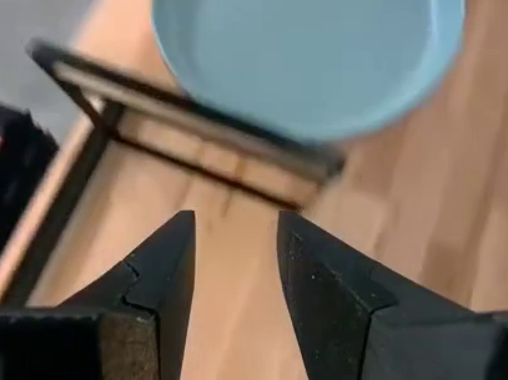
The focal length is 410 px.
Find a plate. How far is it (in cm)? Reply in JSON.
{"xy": [308, 18], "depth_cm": 27.9}
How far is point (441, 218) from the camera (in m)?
0.370
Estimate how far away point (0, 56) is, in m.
1.484
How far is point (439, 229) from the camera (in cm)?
36.7
